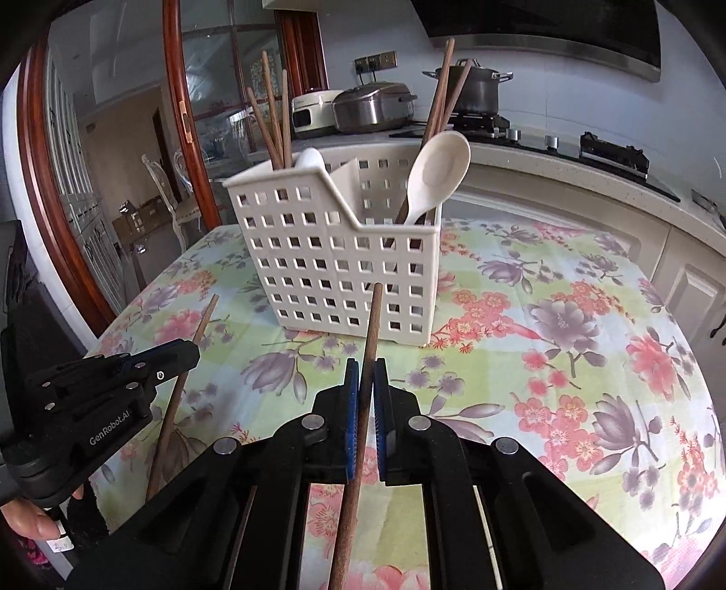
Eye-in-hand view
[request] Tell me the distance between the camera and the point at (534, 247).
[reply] 33.7 cm
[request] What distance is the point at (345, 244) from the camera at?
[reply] 18.2 cm
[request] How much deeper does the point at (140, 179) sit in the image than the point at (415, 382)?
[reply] 359.0 cm
